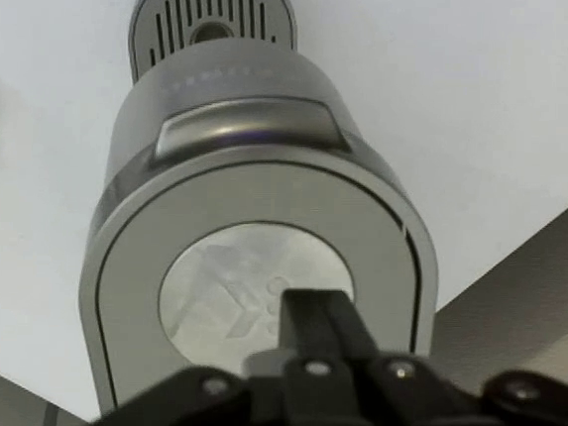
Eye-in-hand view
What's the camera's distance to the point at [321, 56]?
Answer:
Around 51.2 cm.
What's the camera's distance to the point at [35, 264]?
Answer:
Around 56.8 cm.
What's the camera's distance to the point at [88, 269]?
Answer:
Around 22.4 cm.
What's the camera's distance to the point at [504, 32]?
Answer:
Around 52.1 cm.
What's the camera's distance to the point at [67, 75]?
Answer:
Around 49.3 cm.
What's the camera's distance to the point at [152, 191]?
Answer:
Around 21.1 cm.
